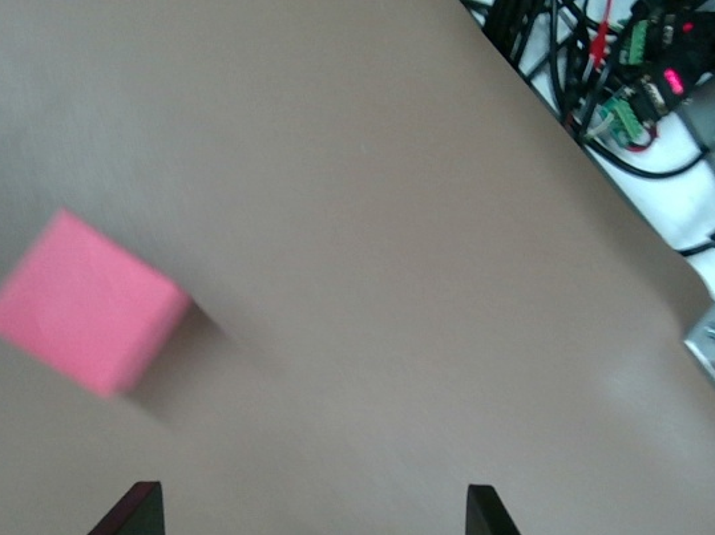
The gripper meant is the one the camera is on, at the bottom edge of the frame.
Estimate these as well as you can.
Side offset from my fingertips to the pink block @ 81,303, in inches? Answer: About 4.2 inches left.
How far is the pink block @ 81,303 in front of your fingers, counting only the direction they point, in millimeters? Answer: About 67 millimeters, forward only.
